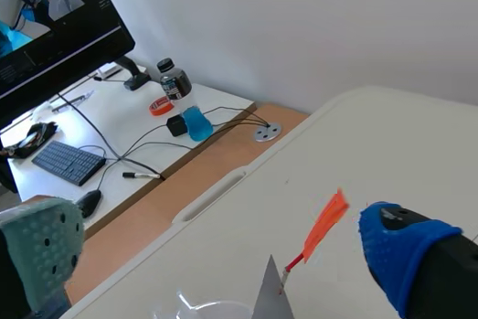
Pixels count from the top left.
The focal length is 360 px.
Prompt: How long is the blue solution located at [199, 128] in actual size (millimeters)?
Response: Around 98mm.

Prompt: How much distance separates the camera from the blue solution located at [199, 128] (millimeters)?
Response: Around 999mm.

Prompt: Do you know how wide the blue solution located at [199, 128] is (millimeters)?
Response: Around 61mm.

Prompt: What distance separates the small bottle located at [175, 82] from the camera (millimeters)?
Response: Around 889mm.

